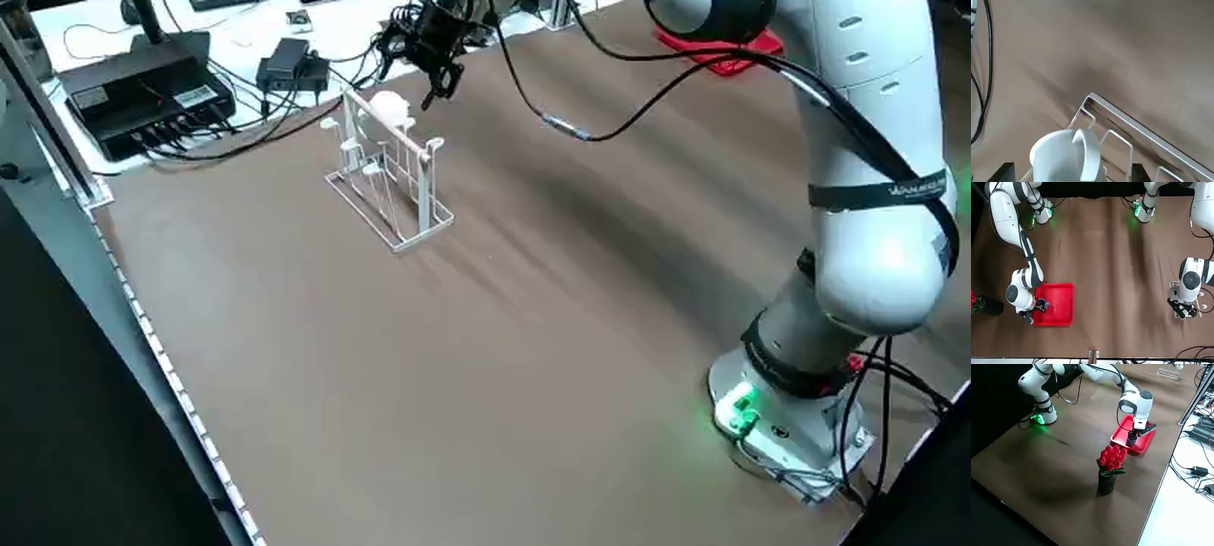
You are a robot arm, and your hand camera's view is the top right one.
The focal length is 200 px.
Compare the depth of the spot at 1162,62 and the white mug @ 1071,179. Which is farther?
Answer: It's the spot at 1162,62.
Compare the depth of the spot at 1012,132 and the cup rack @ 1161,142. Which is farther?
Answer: It's the spot at 1012,132.
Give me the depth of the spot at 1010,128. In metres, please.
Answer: Somewhere near 0.380 m.
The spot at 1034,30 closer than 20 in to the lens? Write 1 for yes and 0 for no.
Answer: 1
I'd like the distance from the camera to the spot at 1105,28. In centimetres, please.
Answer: Approximately 24.3 cm.
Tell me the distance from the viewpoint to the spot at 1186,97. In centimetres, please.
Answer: The depth is 23.8 cm.
